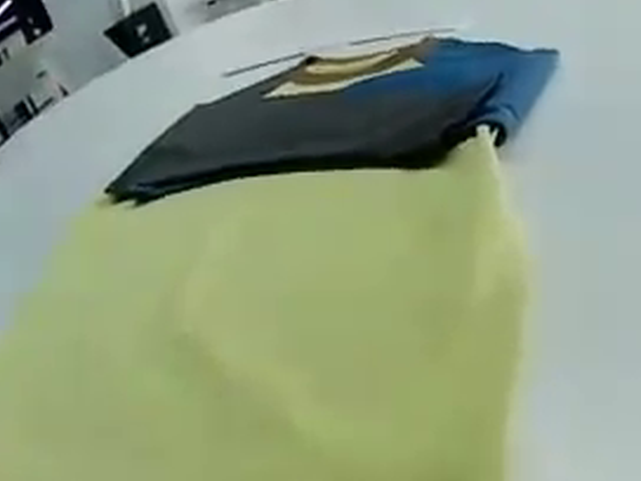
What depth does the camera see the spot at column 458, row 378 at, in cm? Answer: About 14.6 cm.
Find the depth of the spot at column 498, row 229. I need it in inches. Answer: Somewhere near 7.4 in.
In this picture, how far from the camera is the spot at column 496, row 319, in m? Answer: Around 0.158 m.
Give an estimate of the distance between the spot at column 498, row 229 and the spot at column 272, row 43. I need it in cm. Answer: 56.2 cm
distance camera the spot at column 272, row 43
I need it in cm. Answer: Approximately 65.8 cm.
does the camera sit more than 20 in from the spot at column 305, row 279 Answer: nope
